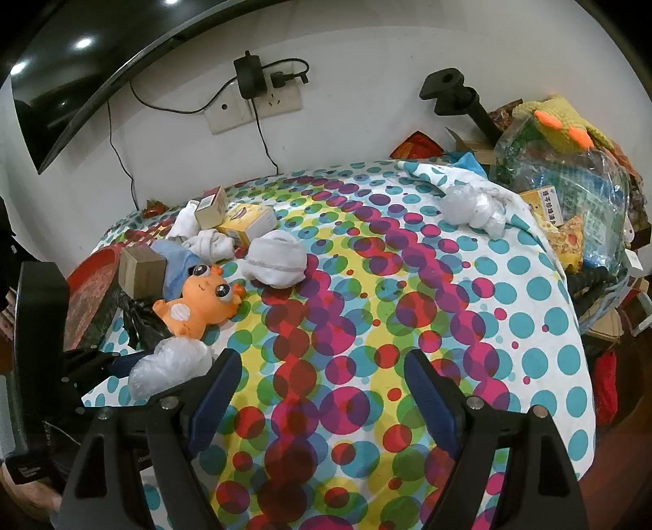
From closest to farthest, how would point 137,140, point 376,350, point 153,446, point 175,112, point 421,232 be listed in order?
1. point 153,446
2. point 376,350
3. point 421,232
4. point 175,112
5. point 137,140

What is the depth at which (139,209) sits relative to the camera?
1.620 feet

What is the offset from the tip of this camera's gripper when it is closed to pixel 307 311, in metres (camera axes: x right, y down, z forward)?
(-0.013, -0.011, 0.082)

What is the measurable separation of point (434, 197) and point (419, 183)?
45mm

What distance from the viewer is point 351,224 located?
0.916 ft

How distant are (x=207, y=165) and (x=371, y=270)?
397 mm

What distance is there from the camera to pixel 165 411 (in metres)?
0.063

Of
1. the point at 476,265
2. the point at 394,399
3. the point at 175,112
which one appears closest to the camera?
the point at 394,399

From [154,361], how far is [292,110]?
0.397 metres

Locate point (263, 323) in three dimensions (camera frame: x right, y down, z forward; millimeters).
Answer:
(-50, 37, 213)

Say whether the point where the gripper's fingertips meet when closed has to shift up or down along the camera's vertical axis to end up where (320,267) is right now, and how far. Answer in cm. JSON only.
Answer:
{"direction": "up", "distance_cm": 5.0}

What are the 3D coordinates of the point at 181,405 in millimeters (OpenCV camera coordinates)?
(-47, 42, 68)

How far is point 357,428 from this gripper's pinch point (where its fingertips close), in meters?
0.062

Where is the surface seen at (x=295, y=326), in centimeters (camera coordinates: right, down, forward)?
(-2.2, 3.7, 20.4)

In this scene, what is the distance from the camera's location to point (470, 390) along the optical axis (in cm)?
13.5

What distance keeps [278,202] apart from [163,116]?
0.313 metres

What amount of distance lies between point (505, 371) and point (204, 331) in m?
0.260

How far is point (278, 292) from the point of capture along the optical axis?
23.4 centimetres

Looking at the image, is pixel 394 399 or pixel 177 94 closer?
pixel 394 399

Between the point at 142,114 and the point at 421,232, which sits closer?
the point at 421,232

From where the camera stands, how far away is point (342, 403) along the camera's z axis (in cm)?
15.3

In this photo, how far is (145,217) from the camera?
18.94 inches

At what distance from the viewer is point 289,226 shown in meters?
0.308

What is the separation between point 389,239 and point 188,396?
229 millimetres

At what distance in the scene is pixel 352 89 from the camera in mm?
309

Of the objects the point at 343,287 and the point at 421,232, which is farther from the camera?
the point at 421,232

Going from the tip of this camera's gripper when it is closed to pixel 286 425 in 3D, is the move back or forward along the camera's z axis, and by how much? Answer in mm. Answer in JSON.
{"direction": "forward", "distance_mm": 20}
